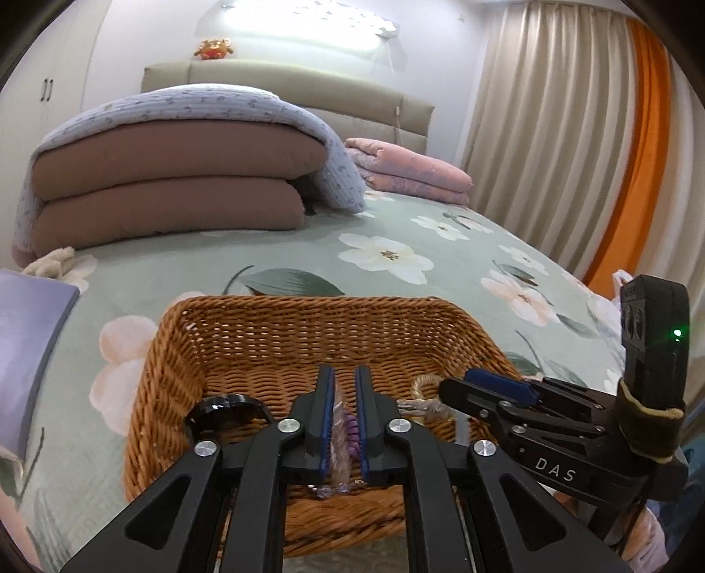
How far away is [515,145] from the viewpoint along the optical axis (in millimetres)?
1390

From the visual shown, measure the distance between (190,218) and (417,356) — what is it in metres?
0.44

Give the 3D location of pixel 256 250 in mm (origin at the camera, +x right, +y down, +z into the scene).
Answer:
(-153, -86, 435)

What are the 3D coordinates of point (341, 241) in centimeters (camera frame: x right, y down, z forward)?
(-1.2, -12.1, 53.6)

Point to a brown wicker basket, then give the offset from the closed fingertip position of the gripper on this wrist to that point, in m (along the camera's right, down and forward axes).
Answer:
(282, 331), offset (-0.056, -0.009, 0.100)

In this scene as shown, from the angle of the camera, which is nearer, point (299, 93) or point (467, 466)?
point (467, 466)

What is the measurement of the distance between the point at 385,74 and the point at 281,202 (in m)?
1.69

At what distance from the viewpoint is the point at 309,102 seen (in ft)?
4.07

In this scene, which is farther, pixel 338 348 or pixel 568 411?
pixel 338 348

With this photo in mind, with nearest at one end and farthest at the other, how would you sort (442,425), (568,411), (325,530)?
1. (325,530)
2. (568,411)
3. (442,425)

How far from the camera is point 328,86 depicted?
3.976ft

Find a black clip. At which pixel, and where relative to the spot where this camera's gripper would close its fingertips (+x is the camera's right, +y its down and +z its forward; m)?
(229, 408), offset (-0.070, 0.029, 0.014)

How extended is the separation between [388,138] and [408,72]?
627 mm

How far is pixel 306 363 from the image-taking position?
24.3 cm

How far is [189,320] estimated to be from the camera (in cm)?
19.7

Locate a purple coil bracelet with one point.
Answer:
(351, 434)

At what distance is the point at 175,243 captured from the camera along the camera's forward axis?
1.320 ft

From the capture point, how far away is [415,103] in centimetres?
146.6

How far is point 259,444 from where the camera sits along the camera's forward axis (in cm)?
6.6

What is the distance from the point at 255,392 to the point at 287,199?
415 mm
